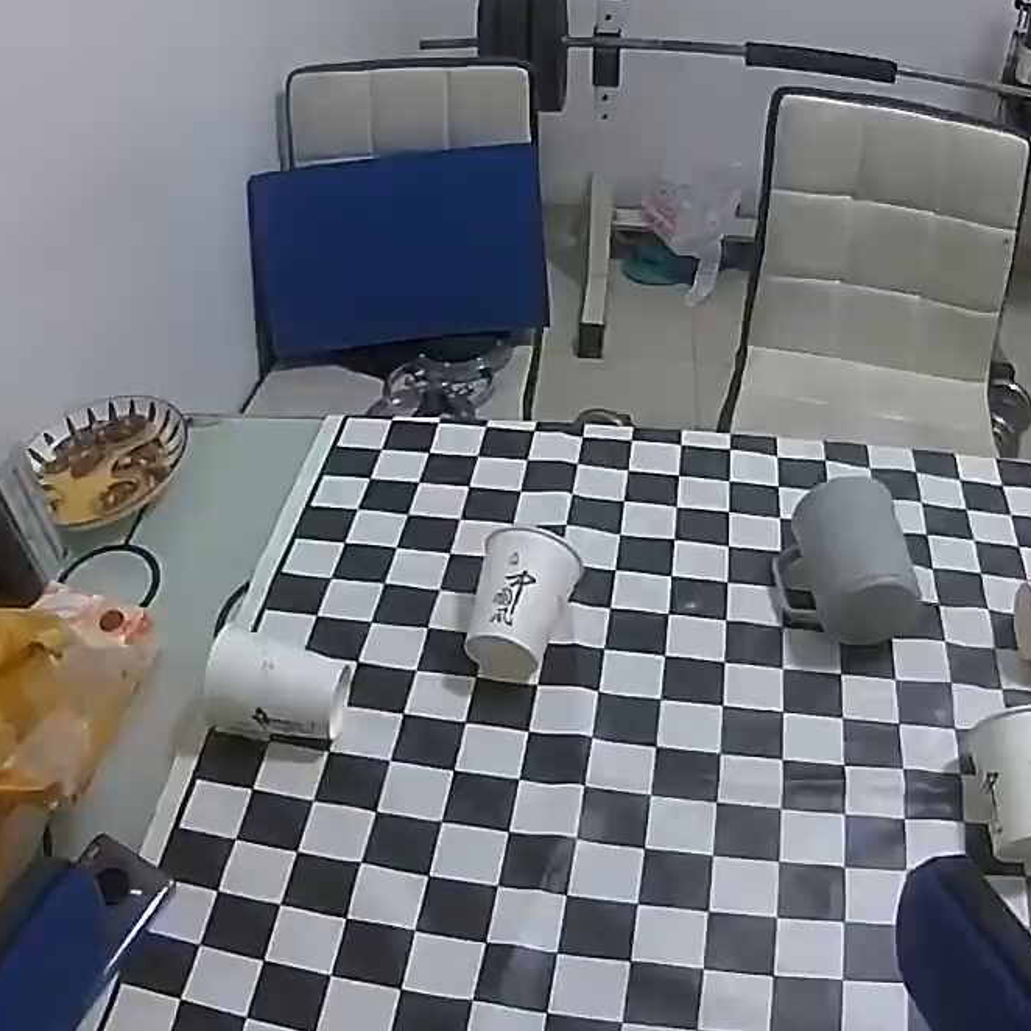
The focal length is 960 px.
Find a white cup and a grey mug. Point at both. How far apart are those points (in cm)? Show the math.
White cup: pixel (274, 684), depth ≈ 59.8 cm
Grey mug: pixel (852, 558), depth ≈ 63.3 cm
Difference across the image ≈ 39.7 cm
Depth difference = 63.3 - 59.8 = 3.5 cm
Straight-line distance = sqrt(difference across the image^2 + depth difference^2) = sqrt(39.7^2 + 3.5^2) = 39.9 cm
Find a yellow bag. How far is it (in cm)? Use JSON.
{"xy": [7, 735], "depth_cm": 44.9}
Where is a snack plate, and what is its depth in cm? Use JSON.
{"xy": [111, 453], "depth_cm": 82.7}
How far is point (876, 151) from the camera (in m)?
1.18
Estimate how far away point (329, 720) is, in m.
0.60
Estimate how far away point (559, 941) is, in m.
0.53
